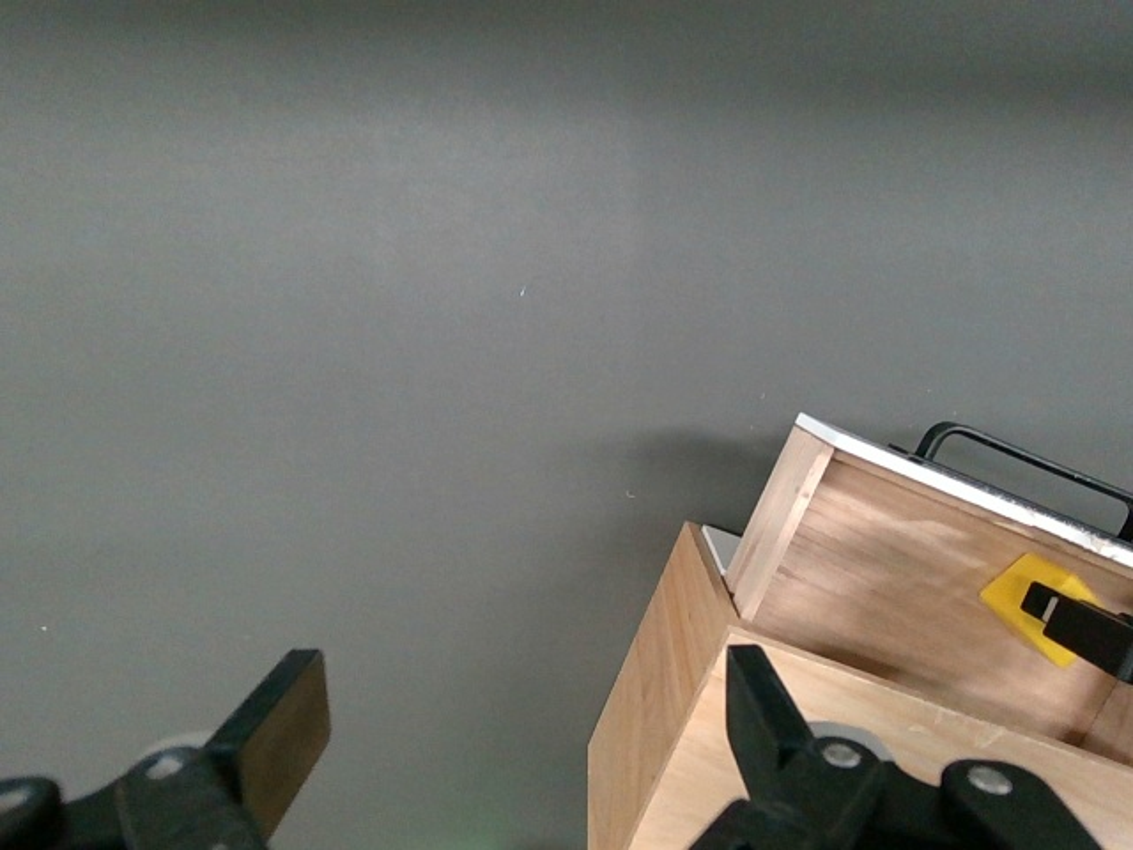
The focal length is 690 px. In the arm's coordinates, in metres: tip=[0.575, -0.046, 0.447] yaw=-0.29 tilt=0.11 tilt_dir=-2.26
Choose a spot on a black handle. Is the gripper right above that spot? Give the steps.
Black handle: at (946, 429)
Where the gripper would land: (582, 407)
Offset right in the picture ≈ 0.248 m
Offset up in the picture ≈ 0.005 m, ignoring height (the point only appears below the landing spot because of the viewpoint)
Picture right, in the arm's axes = (cos(yaw), sin(yaw)) = (cos(-0.29), sin(-0.29)) = (0.958, -0.286)
Picture up, in the arm's axes = (-sin(yaw), cos(yaw)) = (0.286, 0.958)
Move = offset right · picture right + offset up · picture up = 0.248 · (0.958, -0.286) + 0.005 · (0.286, 0.958) = (0.239, -0.066) m
Target = tip + move = (0.575, -0.046) + (0.239, -0.066) = (0.814, -0.112) m
Distance to move = √(0.239² + (-0.066)²) = 0.248 m
Lined up (within 0.02 m)? 0.248 ≥ 0.02, so no
